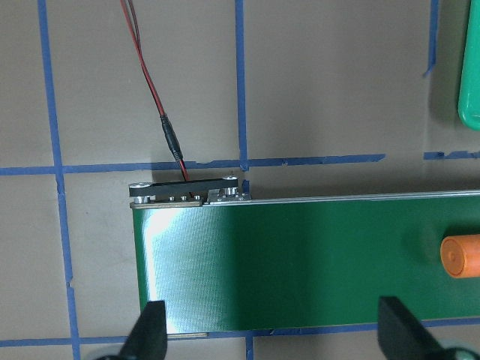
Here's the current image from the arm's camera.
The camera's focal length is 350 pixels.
- The gripper needs to line up with the plain orange cylinder; what side-to-side move does that take? Measure in m.
- For the fingers to line up with the plain orange cylinder, the hand should shift 0.224 meters to the right.
- By how much should the gripper move forward to bring its tips level with the plain orange cylinder? Measure in m.
- The forward offset of the plain orange cylinder from the gripper's fingertips along the gripper's axis is 0.219 meters.
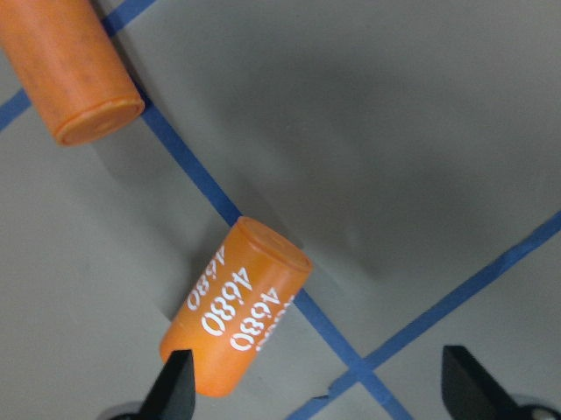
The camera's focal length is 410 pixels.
- The gripper needs to line up with the plain orange cylinder located at (68, 67); what side-to-side move does that take? Measure in m.
- For the fingers to line up with the plain orange cylinder located at (68, 67), the hand should shift 0.108 meters to the left.
- By how much should the gripper move forward to bring its tips level with the plain orange cylinder located at (68, 67)? Measure in m.
- The forward offset of the plain orange cylinder located at (68, 67) from the gripper's fingertips along the gripper's axis is 0.033 meters.
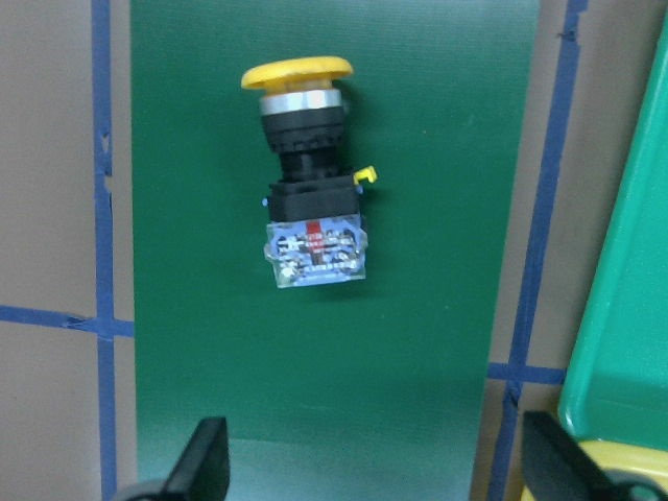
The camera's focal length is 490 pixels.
- The gripper needs to line up with the green tray located at (616, 390); what side-to-side move does that take? Measure in m.
- For the fingers to line up with the green tray located at (616, 390), the hand should shift 0.143 meters to the right.
- By how much should the gripper move forward to bring its tips level with the green tray located at (616, 390)? Measure in m.
- The forward offset of the green tray located at (616, 390) from the gripper's fingertips along the gripper's axis is 0.106 meters.
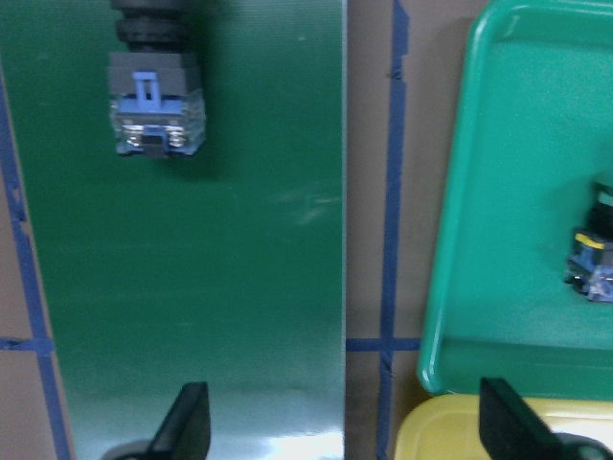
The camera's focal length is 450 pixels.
- The gripper needs to line up with the green tray located at (533, 143); what side-to-side move does that take? Measure in m.
- For the fingers to line up with the green tray located at (533, 143), the hand should shift 0.125 meters to the right.
- By how much should the gripper move forward to bring its tips level with the green tray located at (533, 143)? Measure in m.
- The forward offset of the green tray located at (533, 143) from the gripper's fingertips along the gripper's axis is 0.124 meters.
